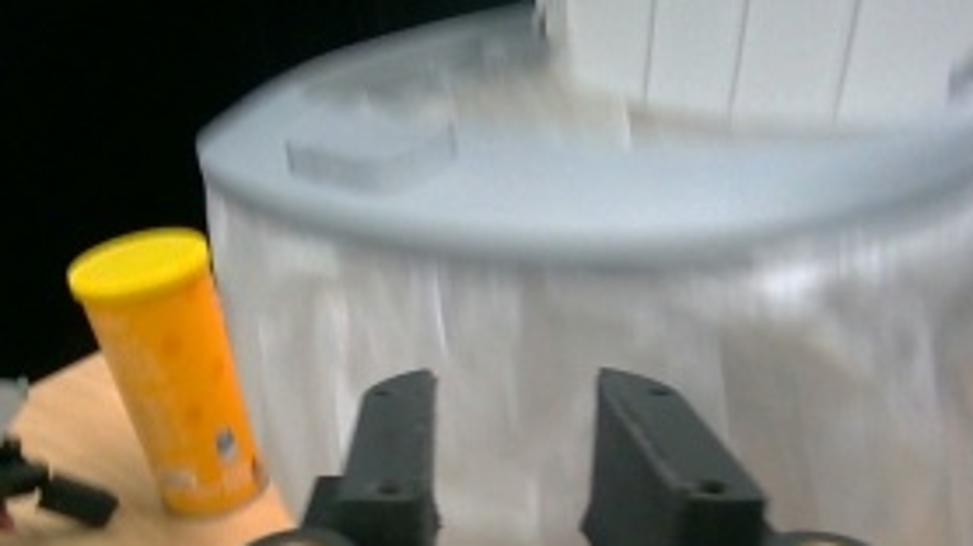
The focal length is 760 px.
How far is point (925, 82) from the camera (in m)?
0.20
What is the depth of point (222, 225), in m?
0.16
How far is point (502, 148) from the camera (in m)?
0.14
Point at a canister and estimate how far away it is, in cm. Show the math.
Position in the image: (173, 369)
Opposite edges: (131, 237), (198, 516)
Size in the image = √((198 - 131)² + (516 - 237)²) = 287 px
Physical size ≈ 16.1 cm
Distance from the camera = focal length × physical size / size in the image = 760 × 16.1 / 287 = 42.6 cm
